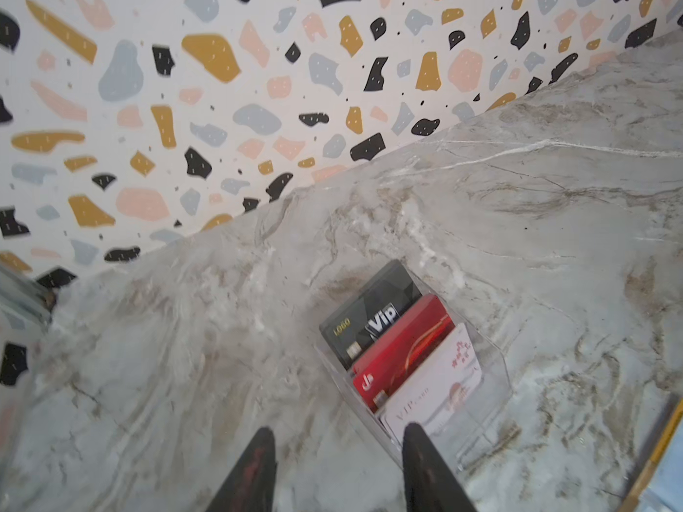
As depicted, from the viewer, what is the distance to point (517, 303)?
1.028 feet

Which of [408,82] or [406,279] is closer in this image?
[406,279]

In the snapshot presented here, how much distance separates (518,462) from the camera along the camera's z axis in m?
0.237

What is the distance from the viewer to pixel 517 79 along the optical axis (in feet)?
1.749

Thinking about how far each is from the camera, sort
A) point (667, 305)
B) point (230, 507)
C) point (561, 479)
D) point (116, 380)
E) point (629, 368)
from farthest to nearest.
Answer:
point (116, 380) → point (667, 305) → point (629, 368) → point (561, 479) → point (230, 507)

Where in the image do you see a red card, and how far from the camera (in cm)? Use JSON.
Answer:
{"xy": [403, 353], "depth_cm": 25.1}

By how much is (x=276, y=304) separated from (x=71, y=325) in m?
0.270

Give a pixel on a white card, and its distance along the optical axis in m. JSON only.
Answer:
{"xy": [433, 387], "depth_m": 0.240}

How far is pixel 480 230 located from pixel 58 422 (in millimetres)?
482

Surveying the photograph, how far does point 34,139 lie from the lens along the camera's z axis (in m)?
0.358

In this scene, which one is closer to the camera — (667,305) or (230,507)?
(230,507)

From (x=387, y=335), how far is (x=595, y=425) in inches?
6.40

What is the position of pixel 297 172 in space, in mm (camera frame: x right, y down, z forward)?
(-67, -116, 499)

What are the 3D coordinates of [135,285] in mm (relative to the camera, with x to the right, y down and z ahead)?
(-271, 36, 431)

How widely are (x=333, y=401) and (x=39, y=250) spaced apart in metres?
0.435

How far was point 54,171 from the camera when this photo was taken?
38.2 centimetres

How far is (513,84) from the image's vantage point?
53.6 centimetres

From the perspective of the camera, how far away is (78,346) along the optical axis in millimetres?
386

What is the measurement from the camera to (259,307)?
0.369 meters
